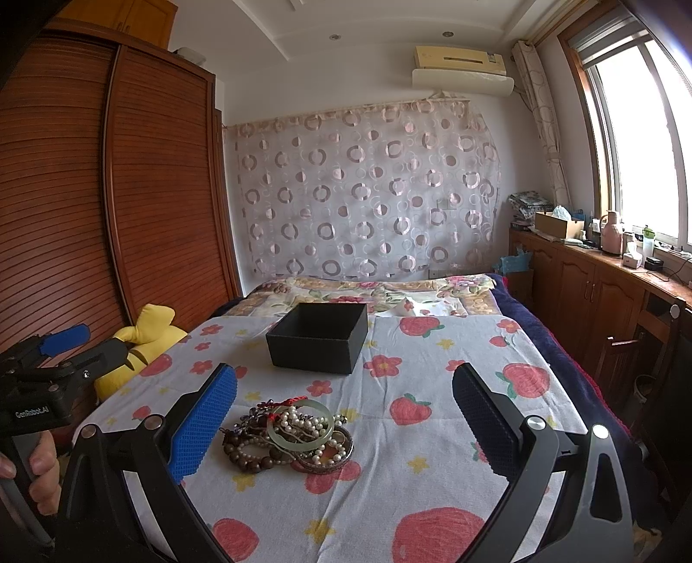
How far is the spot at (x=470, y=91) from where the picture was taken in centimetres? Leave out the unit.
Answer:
159
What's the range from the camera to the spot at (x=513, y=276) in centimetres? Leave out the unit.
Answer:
160
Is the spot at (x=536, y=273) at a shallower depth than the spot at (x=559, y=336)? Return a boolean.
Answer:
False
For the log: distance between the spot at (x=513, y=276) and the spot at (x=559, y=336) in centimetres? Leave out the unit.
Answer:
55
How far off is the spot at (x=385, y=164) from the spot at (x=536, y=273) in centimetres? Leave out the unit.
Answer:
143
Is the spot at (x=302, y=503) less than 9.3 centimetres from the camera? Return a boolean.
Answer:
False
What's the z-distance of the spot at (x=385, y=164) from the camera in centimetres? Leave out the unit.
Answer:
195
